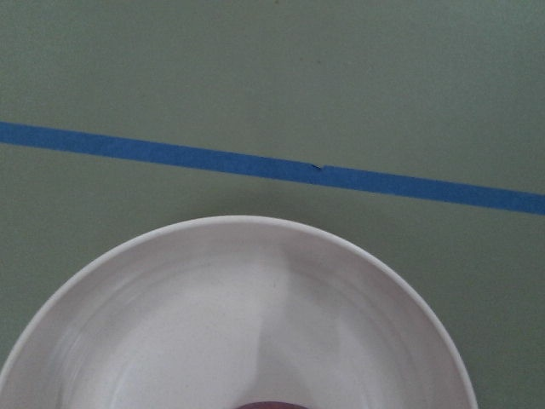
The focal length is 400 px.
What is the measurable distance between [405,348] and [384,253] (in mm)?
43

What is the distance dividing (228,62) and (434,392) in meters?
0.176

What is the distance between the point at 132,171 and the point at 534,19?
0.696 feet

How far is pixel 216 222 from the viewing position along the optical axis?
0.522 ft

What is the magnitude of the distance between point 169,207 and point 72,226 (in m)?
0.045

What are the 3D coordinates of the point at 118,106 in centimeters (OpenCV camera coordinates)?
(-7.3, -4.7, 18.7)

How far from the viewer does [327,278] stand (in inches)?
6.87

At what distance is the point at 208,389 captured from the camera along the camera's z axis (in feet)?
0.582

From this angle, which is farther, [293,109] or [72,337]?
[293,109]

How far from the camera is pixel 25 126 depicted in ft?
0.607

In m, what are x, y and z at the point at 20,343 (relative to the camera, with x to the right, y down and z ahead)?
(-0.098, 0.054, 0.154)

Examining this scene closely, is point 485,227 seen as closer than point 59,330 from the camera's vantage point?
No

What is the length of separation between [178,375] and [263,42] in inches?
6.31

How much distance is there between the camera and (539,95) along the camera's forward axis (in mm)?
195

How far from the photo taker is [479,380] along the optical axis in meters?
0.187

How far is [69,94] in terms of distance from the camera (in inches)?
7.34

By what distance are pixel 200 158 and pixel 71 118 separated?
0.063m

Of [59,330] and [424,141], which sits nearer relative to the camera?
[59,330]

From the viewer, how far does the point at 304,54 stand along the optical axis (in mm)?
191

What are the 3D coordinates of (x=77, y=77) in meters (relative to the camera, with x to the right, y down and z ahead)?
(-0.093, -0.061, 0.187)

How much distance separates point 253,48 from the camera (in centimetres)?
19.1
